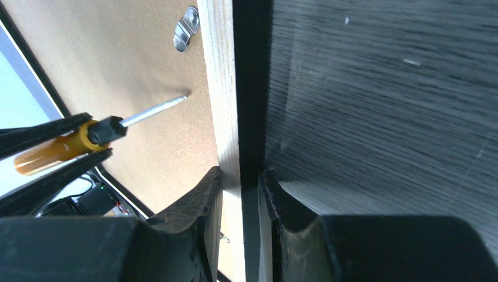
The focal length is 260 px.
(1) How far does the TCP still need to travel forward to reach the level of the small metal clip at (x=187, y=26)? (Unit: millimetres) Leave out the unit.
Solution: 20
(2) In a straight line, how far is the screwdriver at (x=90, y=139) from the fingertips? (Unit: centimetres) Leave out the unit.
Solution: 8.6
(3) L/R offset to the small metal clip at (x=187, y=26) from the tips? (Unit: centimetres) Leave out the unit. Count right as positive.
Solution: -2.1
